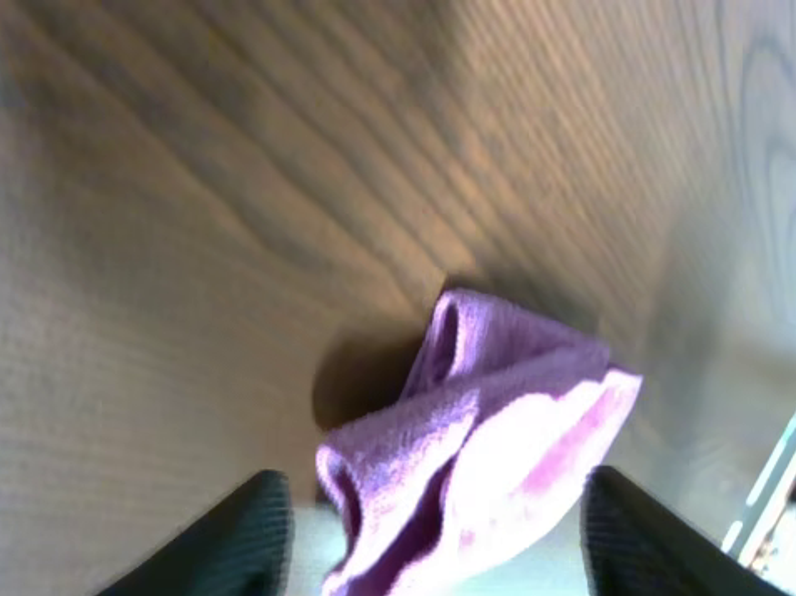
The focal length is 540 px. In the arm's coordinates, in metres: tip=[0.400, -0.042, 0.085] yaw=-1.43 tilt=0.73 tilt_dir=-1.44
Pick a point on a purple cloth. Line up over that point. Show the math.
Purple cloth: at (453, 474)
Where the gripper would land: (208, 307)
Error right in the picture ≈ 0.060 m
Error up in the picture ≈ -0.073 m
Picture right, in the arm's axes = (cos(yaw), sin(yaw)) = (cos(-1.43), sin(-1.43)) = (0.140, -0.990)
Picture up, in the arm's axes = (-sin(yaw), cos(yaw)) = (0.990, 0.140)
Move = error right × picture right + error up × picture up = 0.060 × (0.140, -0.990) + (-0.073) × (0.990, 0.140) = (-0.064, -0.070) m
Goal = tip + move = (0.400, -0.042) + (-0.064, -0.070) = (0.336, -0.112) m
Distance to move = √((-0.064)² + (-0.070)²) = 0.095 m
Lined up before moving (within 0.02 m)? 0.095 ≥ 0.02, so no
